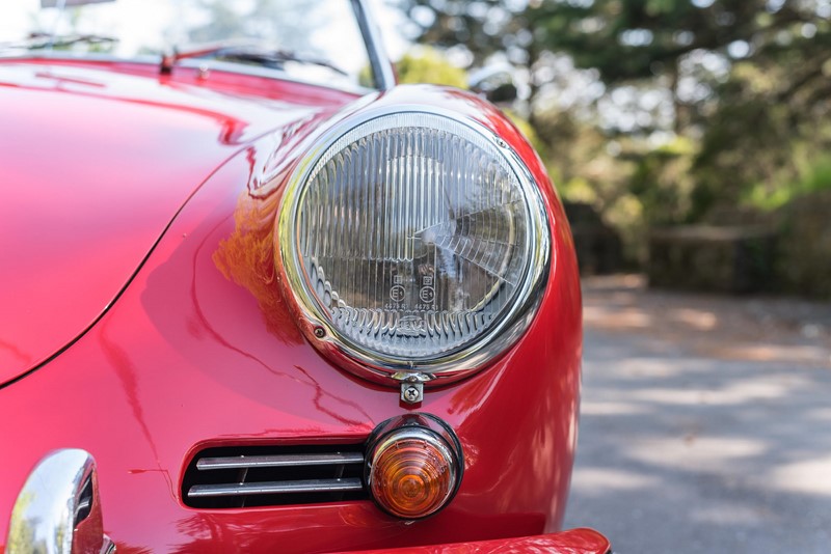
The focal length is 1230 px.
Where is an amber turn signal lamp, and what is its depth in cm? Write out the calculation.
Location: (413, 466)
Edge pixels: (403, 518), (424, 414)
Span in pixels = sqrt((424 - 403)**2 + (518 - 414)**2) = 106 px
Physical span ~ 7.5 cm
Depth = focal length * physical span / span in pixels = 1230 * 7.5 / 106 = 87.0 cm
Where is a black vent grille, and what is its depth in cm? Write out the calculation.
Location: (273, 475)
Edge pixels: (182, 481), (363, 471)
Span in pixels = sqrt((363 - 182)**2 + (481 - 471)**2) = 181 px
Physical span ~ 12.9 cm
Depth = focal length * physical span / span in pixels = 1230 * 12.9 / 181 = 87.7 cm
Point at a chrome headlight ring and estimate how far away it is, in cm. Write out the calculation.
Location: (408, 261)
Edge pixels: (336, 127), (487, 361)
Span in pixels = sqrt((487 - 336)**2 + (361 - 127)**2) = 278 px
Physical span ~ 20.5 cm
Depth = focal length * physical span / span in pixels = 1230 * 20.5 / 278 = 90.7 cm
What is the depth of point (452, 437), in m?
0.891
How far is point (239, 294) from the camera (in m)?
0.926
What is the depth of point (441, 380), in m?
0.895
